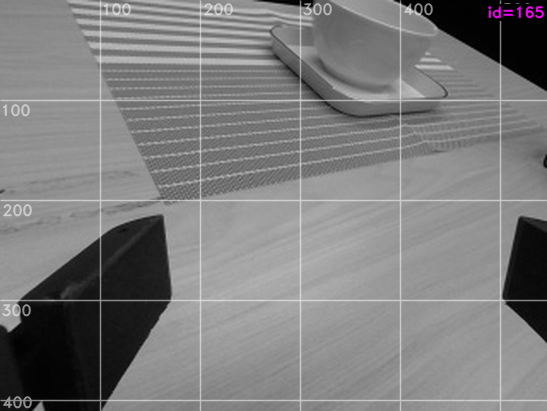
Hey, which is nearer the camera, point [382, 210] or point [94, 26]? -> point [382, 210]
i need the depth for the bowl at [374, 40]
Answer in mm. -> approx. 303 millimeters
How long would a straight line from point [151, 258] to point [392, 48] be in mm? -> approx. 294 millimeters
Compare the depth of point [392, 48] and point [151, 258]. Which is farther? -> point [392, 48]
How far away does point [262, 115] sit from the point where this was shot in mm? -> approx. 279 millimeters
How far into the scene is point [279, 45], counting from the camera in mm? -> approx. 351 millimeters
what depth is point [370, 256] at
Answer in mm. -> approx. 197 millimeters
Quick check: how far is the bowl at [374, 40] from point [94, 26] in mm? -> approx. 236 millimeters
